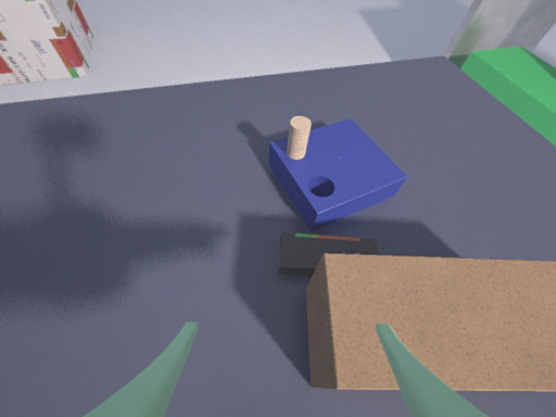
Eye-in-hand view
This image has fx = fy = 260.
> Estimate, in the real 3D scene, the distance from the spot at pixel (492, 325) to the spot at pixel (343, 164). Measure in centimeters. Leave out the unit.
19.2
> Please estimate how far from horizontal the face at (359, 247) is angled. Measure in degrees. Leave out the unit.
0
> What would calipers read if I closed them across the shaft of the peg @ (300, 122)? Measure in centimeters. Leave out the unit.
2.1
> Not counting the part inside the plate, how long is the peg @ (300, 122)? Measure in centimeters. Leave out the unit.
4.2
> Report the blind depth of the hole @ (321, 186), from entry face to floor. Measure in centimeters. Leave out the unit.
2.8
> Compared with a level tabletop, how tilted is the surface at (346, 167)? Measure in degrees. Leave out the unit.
0
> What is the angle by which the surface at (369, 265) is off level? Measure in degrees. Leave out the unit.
0
